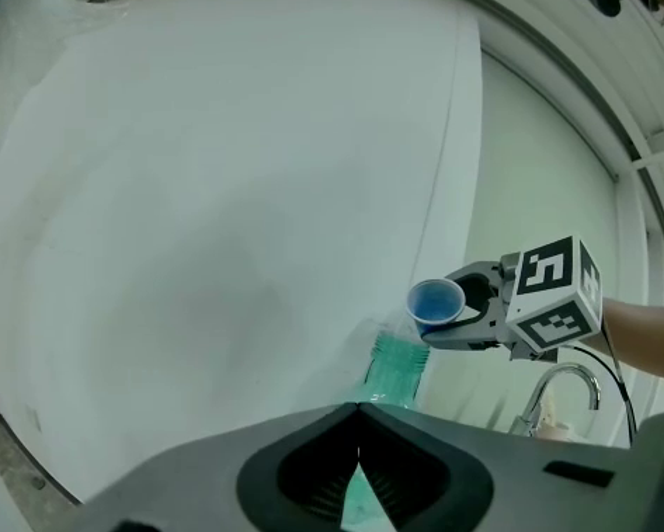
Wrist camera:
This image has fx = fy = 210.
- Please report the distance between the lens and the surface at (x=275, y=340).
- 323 millimeters
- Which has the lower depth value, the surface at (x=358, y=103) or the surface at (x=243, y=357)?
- The surface at (x=243, y=357)
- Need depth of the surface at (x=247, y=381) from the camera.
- 311 millimeters
